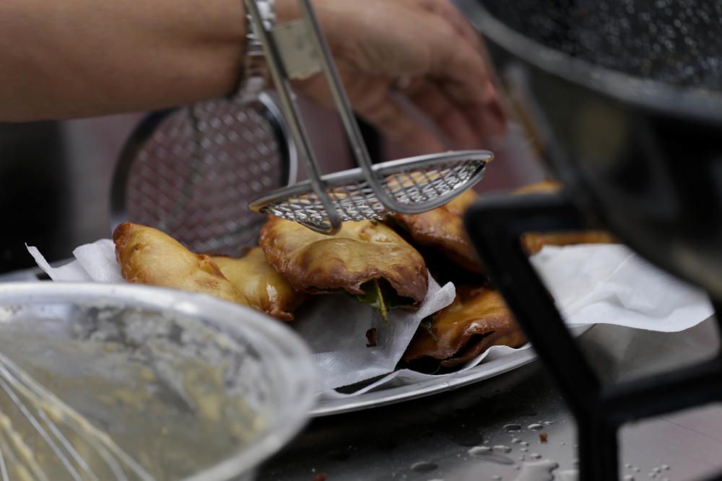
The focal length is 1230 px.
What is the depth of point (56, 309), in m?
0.460
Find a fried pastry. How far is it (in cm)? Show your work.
Position in the image: (344, 259)
Edge pixels: (259, 243), (427, 273)
Apparent size = √((427 − 259)² + (273 − 243)²) = 171 px
Real size ≈ 8.5 cm
Distance from the camera = focal length × real size ÷ apparent size = 1230 × 8.5 ÷ 171 = 61.1 cm
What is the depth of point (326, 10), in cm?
80.7
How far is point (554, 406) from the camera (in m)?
0.568
